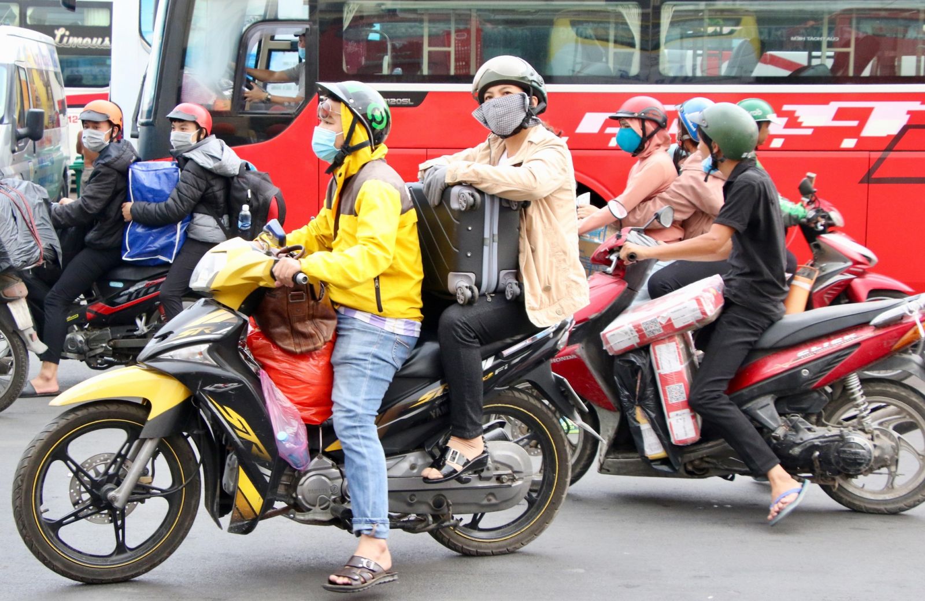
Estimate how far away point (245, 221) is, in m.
10.211
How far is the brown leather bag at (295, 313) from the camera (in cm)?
773.8
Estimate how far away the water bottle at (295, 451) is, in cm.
762.5
